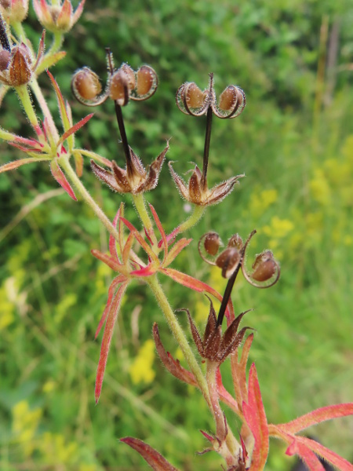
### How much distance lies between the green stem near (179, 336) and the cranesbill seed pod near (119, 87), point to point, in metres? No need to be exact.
0.04

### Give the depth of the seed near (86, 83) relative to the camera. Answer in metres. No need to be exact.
0.10

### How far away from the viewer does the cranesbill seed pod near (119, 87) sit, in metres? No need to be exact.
0.09

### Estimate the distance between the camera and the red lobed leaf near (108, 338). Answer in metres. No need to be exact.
0.10

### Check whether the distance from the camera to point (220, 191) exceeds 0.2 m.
No.

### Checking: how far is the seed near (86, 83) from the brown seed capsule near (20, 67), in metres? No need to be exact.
0.01

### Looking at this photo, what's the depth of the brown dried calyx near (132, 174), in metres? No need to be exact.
0.10

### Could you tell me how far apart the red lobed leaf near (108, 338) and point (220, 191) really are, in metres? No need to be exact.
0.03

